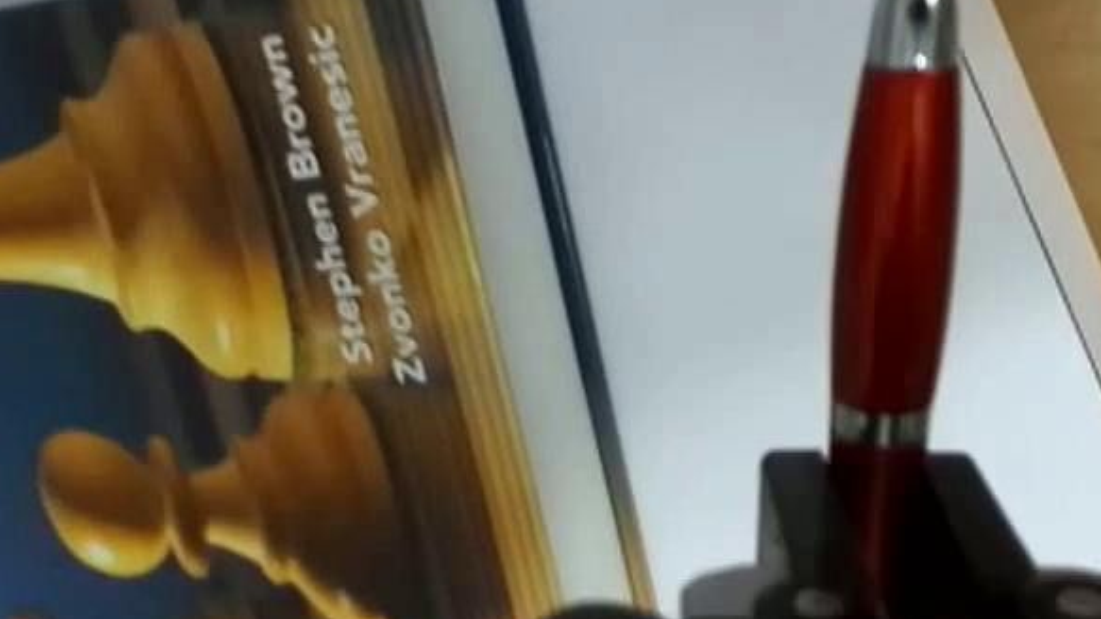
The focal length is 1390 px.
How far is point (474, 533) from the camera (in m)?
0.27
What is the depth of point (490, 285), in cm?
25.0
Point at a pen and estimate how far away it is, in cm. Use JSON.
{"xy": [909, 127], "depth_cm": 14.2}
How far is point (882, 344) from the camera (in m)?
0.15
